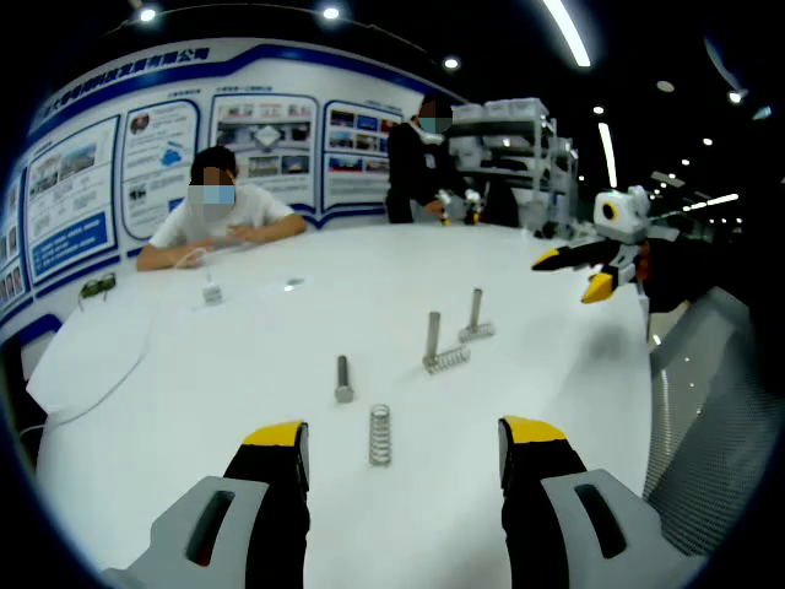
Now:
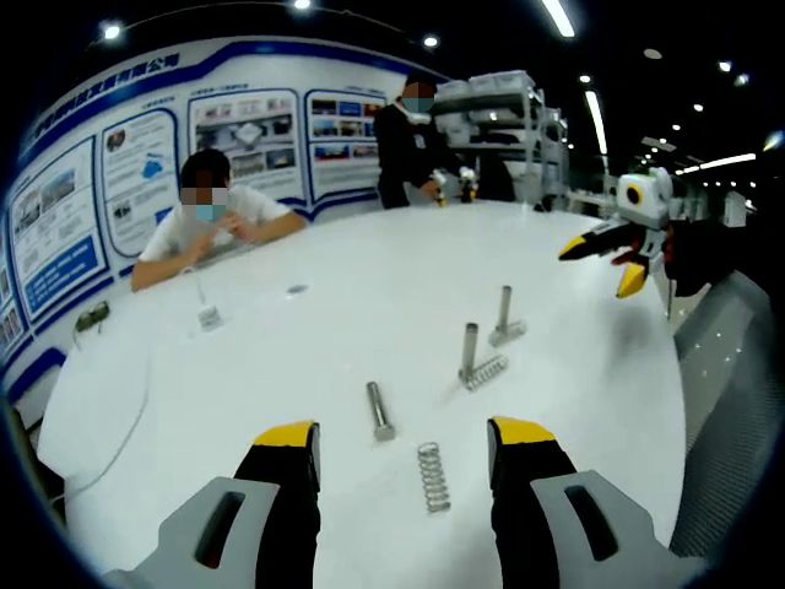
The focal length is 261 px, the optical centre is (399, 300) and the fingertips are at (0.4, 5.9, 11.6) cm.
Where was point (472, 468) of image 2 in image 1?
[419, 435]
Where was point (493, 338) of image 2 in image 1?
[463, 335]
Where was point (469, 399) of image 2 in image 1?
[429, 380]
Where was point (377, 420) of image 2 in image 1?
[341, 384]
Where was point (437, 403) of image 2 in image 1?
[399, 379]
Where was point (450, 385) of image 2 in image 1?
[415, 368]
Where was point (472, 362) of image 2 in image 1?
[435, 349]
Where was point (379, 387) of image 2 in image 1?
[349, 361]
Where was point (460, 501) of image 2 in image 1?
[403, 461]
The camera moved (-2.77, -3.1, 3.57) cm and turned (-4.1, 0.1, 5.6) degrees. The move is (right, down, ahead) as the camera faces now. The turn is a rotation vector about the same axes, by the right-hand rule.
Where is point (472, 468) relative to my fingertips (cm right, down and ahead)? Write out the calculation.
In image 1: (419, 435)
Lens distortion: too large to triangulate
Depth by eye: about 15.3 cm
Right of the camera: about 5.3 cm
Down from the camera: about 12.0 cm
From the fingertips = (right, down, depth) - fingertips = (5.3, 12.0, 15.3) - (0.4, 5.9, 11.6) = (4.9, 6.1, 3.7) cm
Would the fingertips close on that exact spot? no
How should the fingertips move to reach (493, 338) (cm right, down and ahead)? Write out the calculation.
In image 1: (463, 335)
Lens distortion: too large to triangulate
Depth by eye: about 27.9 cm
Right of the camera: about 10.7 cm
Down from the camera: about 4.2 cm
From the fingertips = (right, down, depth) - fingertips = (10.7, 4.2, 27.9) - (0.4, 5.9, 11.6) = (10.3, -1.7, 16.3) cm
Would the fingertips close on that exact spot? no
